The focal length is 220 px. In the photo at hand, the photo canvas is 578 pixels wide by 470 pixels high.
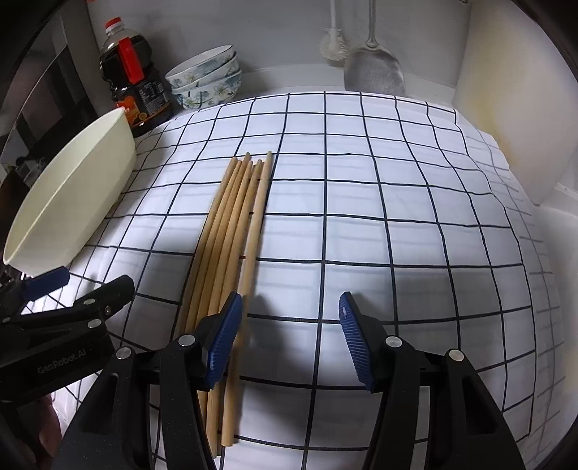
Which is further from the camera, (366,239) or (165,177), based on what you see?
(165,177)

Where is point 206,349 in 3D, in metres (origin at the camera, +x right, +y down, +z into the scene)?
(-0.032, 0.039, 0.073)

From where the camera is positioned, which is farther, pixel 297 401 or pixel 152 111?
pixel 152 111

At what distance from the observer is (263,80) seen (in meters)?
0.32

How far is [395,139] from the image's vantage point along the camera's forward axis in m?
0.21

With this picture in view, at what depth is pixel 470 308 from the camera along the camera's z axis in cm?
11.4

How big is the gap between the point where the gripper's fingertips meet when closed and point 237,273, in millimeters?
45

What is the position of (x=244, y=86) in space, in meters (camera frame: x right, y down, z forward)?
(-0.085, -0.298, 0.330)

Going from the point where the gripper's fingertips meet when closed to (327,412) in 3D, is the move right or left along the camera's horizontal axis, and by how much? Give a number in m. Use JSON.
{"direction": "right", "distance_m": 0.019}

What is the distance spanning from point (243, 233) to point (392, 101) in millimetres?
256

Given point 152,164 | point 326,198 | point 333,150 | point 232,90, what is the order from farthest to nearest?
point 232,90 > point 152,164 > point 333,150 > point 326,198

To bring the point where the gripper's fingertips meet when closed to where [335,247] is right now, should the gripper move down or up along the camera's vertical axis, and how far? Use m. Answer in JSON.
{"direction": "up", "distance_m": 0.036}

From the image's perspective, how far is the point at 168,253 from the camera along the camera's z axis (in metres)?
0.16

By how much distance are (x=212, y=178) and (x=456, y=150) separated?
0.957 ft

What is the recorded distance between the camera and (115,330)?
12.7 cm

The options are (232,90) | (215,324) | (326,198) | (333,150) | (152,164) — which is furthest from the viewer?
(232,90)

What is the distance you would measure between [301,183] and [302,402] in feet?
0.54

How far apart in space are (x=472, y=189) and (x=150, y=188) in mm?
348

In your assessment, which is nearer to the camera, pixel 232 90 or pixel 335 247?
pixel 335 247

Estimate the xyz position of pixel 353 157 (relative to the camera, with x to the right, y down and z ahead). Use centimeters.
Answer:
(6.2, -8.7, 20.0)

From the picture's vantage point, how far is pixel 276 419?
0.10 meters

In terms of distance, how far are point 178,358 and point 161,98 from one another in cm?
43.0

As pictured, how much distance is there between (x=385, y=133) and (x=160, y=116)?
14.81 inches

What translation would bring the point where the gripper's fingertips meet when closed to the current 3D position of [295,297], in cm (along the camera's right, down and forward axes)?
(0.2, -0.5, 0.6)

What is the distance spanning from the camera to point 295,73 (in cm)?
31.3

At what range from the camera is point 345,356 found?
0.373 feet

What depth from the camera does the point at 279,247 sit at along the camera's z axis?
0.15 metres
